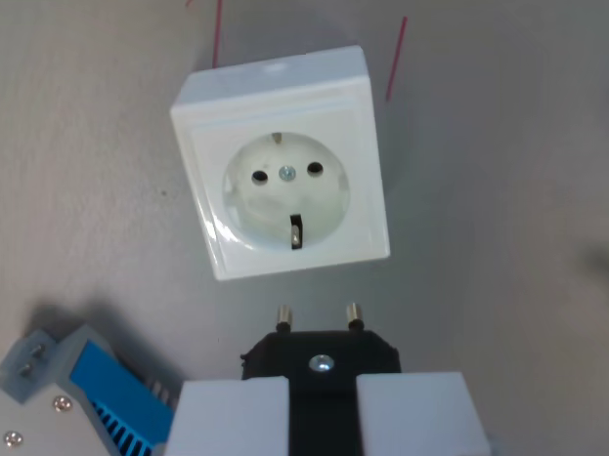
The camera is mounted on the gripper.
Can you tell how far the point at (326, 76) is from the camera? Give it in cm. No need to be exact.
About 18 centimetres.
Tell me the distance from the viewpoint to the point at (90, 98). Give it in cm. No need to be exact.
Looks like 23 centimetres.
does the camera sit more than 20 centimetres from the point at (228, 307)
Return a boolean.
true
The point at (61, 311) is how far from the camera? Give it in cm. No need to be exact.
27 centimetres or so.
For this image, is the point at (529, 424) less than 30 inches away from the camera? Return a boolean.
true
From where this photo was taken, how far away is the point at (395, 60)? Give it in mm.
It's roughly 219 millimetres from the lens.
